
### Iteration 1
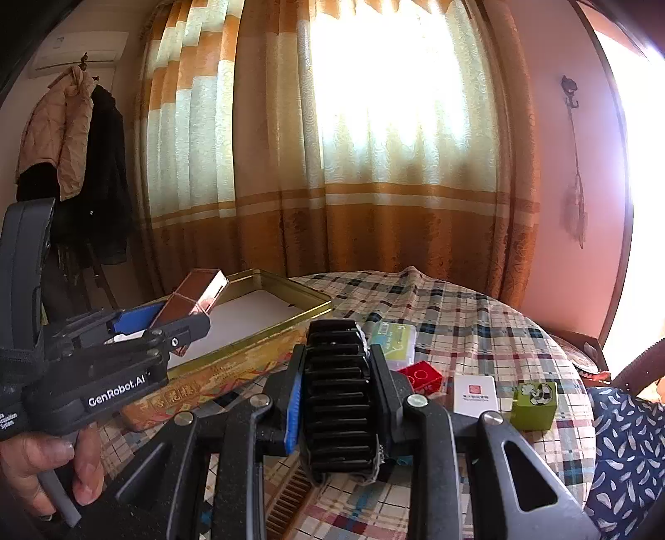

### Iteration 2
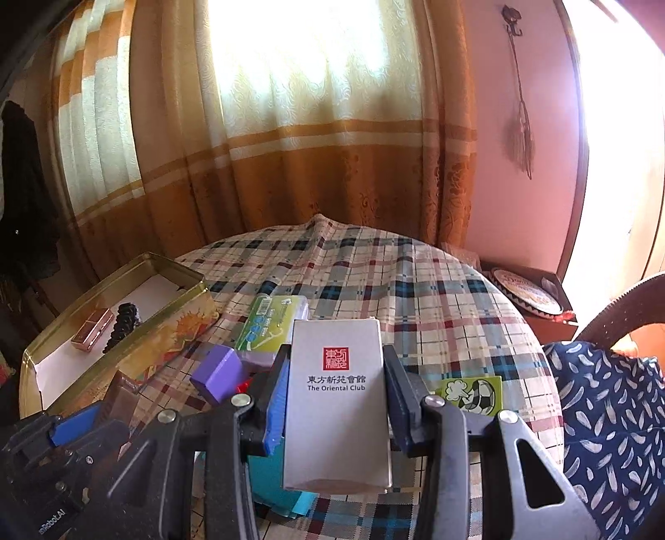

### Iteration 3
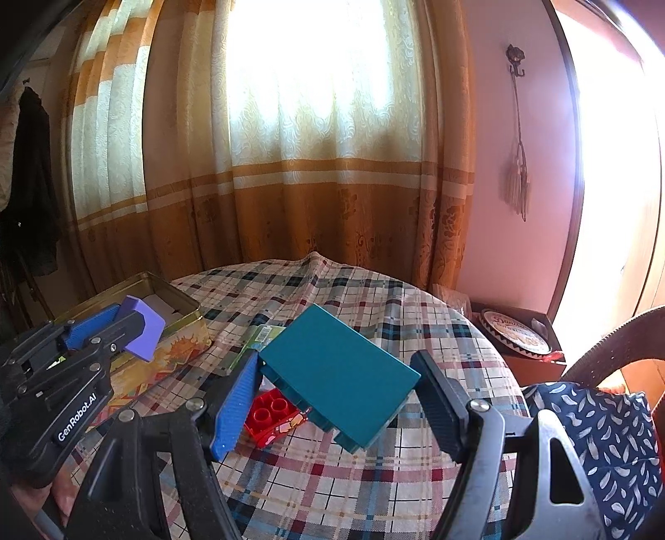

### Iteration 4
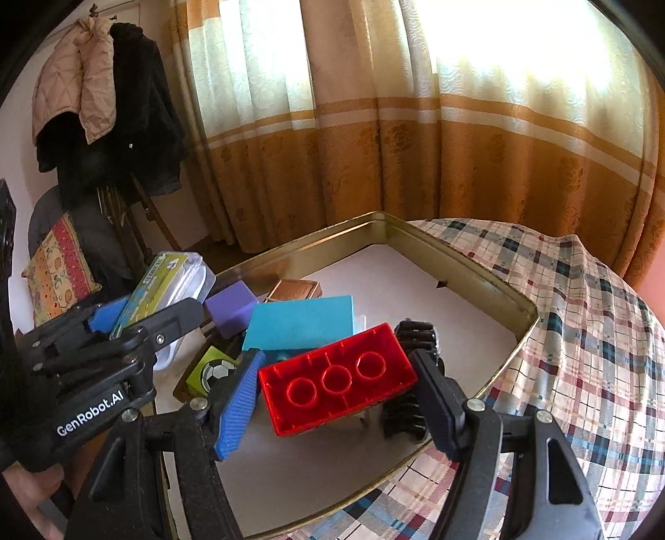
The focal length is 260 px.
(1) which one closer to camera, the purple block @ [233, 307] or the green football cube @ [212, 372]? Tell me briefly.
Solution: Closer: the green football cube
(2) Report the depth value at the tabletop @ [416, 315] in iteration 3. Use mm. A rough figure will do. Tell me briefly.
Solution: Maybe 293 mm.
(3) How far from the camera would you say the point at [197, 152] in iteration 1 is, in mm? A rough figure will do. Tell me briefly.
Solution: About 915 mm.
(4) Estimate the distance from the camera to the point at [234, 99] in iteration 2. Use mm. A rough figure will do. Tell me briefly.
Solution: About 494 mm.
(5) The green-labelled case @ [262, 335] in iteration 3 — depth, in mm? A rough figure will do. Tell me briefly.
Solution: Roughly 245 mm from the viewpoint.
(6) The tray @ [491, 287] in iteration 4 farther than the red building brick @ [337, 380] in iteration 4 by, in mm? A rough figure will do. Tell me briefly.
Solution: by 76 mm
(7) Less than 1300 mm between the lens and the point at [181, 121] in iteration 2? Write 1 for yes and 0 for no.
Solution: 1
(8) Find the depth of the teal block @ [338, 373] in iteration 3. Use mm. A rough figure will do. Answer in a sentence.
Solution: I'd say 101 mm.
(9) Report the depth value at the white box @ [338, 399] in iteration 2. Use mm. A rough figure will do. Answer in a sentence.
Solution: The camera is 94 mm from the white box @ [338, 399] in iteration 2.
